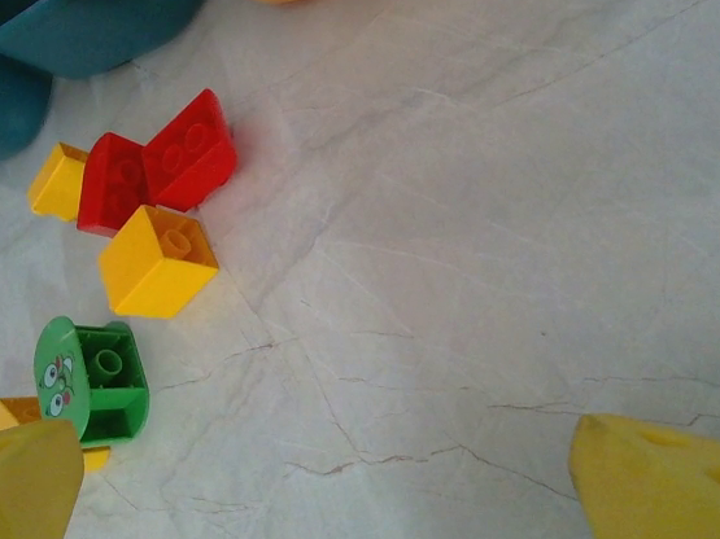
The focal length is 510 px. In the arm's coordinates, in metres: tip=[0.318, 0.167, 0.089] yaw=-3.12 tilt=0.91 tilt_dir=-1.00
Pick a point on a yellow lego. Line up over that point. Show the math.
Yellow lego: pixel (158, 262)
Where the gripper would land: (467, 424)
Error right in the image ≈ -0.109 m
Error up in the image ≈ 0.061 m
Image right, in the arm's axes = (cos(yaw), sin(yaw)) = (cos(-3.12), sin(-3.12)) = (-1.000, -0.022)
Image up, in the arm's axes = (-sin(yaw), cos(yaw)) = (0.022, -1.000)
Move = error right * image right + error up * image up = -0.109 * (-1.000, -0.022) + 0.061 * (0.022, -1.000) = (0.110, -0.059) m
New position = tip + move = (0.318, 0.167) + (0.110, -0.059) = (0.428, 0.108) m
Length of the move = sqrt(0.110^2 + (-0.059)^2) = 0.125 m
Lined up already (within 0.02 m)? 0.125 >= 0.02, so no
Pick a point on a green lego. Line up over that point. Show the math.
Green lego: pixel (90, 376)
Where the gripper would land: (467, 424)
Error right in the image ≈ -0.165 m
Error up in the image ≈ 0.019 m
Image right, in the arm's axes = (cos(yaw), sin(yaw)) = (cos(-3.12), sin(-3.12)) = (-1.000, -0.022)
Image up, in the arm's axes = (-sin(yaw), cos(yaw)) = (0.022, -1.000)
Move = error right * image right + error up * image up = -0.165 * (-1.000, -0.022) + 0.019 * (0.022, -1.000) = (0.165, -0.015) m
New position = tip + move = (0.318, 0.167) + (0.165, -0.015) = (0.483, 0.152) m
Length of the move = sqrt(0.165^2 + (-0.015)^2) = 0.166 m
Lined up already (within 0.02 m)? 0.166 >= 0.02, so no
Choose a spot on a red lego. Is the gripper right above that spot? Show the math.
Red lego: pixel (190, 158)
Where the gripper would land: (467, 424)
Error right in the image ≈ -0.103 m
Error up in the image ≈ 0.109 m
Image right, in the arm's axes = (cos(yaw), sin(yaw)) = (cos(-3.12), sin(-3.12)) = (-1.000, -0.022)
Image up, in the arm's axes = (-sin(yaw), cos(yaw)) = (0.022, -1.000)
Move = error right * image right + error up * image up = -0.103 * (-1.000, -0.022) + 0.109 * (0.022, -1.000) = (0.105, -0.107) m
New position = tip + move = (0.318, 0.167) + (0.105, -0.107) = (0.423, 0.060) m
Length of the move = sqrt(0.105^2 + (-0.107)^2) = 0.150 m
Lined up (within 0.02 m)? 0.150 >= 0.02, so no
